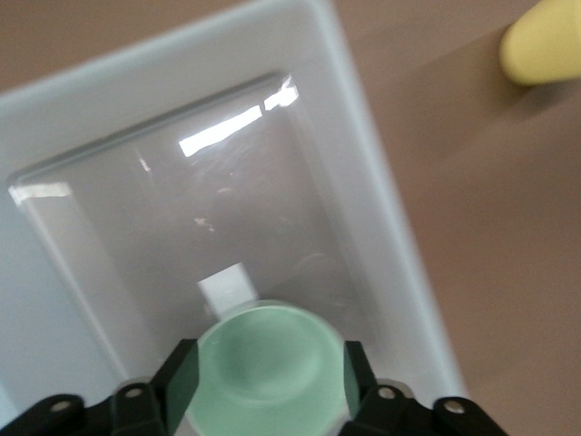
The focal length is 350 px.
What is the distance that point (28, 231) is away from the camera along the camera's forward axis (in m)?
0.257

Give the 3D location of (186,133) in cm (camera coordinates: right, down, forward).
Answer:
(-8.1, -6.7, 26.5)

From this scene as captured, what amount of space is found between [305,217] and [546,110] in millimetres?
231

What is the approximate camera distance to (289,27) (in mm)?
193

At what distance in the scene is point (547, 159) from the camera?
0.310m

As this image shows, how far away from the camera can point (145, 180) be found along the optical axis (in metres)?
0.266

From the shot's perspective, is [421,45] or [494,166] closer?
[421,45]

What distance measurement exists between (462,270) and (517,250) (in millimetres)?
56

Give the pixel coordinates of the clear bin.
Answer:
(381,227)

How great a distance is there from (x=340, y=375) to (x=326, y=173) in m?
0.167

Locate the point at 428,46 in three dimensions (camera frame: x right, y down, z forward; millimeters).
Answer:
(109, -142, 282)

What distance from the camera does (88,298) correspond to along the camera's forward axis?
0.890 feet

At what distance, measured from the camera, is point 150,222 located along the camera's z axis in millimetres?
271

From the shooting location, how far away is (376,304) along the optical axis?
0.301m

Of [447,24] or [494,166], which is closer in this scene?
[447,24]

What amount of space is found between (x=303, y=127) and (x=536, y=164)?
0.211 meters

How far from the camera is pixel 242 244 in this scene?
283 millimetres

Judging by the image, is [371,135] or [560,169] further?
[560,169]
